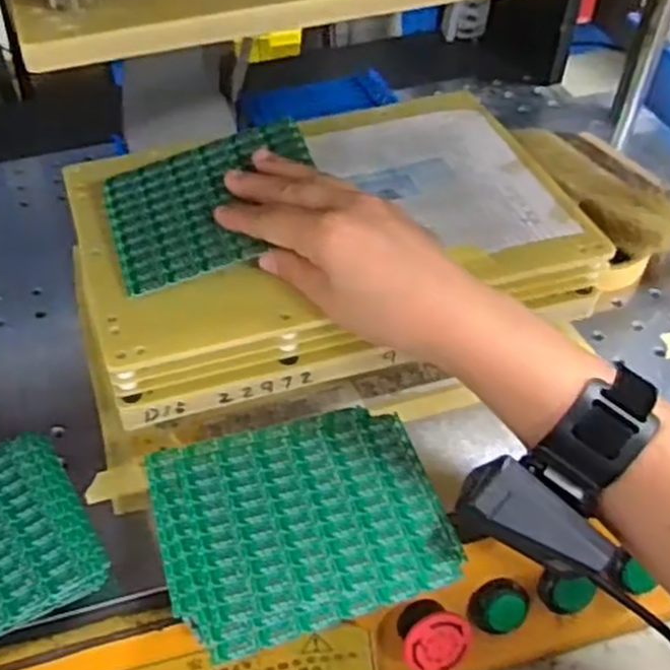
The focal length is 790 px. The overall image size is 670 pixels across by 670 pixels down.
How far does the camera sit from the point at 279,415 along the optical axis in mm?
485

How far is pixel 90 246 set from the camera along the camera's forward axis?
468 mm

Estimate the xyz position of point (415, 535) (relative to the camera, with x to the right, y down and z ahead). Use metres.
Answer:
(0.040, 0.099, 0.389)

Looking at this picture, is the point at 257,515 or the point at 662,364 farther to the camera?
the point at 662,364

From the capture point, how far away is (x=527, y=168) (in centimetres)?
52.6

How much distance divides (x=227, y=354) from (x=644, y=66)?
1.582 feet

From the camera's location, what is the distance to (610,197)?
1.879 ft

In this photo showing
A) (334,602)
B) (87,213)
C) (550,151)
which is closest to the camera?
(334,602)

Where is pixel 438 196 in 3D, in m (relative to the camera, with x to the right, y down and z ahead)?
(0.062, -0.084, 0.504)

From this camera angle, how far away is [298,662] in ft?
1.361

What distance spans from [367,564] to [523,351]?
0.406 ft

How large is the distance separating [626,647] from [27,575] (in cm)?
35.0

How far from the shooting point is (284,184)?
44.3 cm

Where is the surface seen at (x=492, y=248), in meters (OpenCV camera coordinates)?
(0.090, -0.049, 0.473)

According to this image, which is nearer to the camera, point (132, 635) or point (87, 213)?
point (132, 635)

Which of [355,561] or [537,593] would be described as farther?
[537,593]

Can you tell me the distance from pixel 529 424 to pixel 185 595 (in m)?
0.181

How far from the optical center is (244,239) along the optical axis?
444 mm

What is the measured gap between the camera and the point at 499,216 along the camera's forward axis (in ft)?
1.610

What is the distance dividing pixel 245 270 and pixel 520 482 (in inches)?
7.27

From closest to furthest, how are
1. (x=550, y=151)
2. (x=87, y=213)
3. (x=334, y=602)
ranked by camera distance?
1. (x=334, y=602)
2. (x=87, y=213)
3. (x=550, y=151)

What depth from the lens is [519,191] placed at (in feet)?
1.668

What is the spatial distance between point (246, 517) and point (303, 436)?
60 mm
